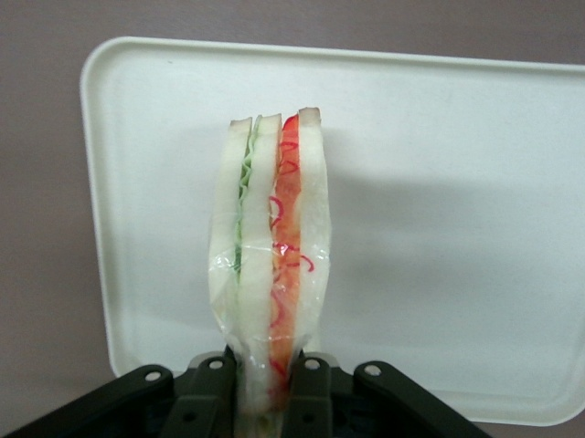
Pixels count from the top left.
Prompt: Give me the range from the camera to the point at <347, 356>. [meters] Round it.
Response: It's roughly 0.28 meters from the lens.

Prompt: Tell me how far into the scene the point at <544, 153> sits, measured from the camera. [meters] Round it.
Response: Estimated at 0.23 meters.

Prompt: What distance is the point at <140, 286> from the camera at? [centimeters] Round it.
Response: The depth is 27 centimeters.

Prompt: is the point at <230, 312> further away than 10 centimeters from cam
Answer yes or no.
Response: yes

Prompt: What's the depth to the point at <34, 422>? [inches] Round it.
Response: About 4 inches from the camera.

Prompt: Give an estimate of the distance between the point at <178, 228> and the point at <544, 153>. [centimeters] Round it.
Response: The distance is about 26 centimeters.

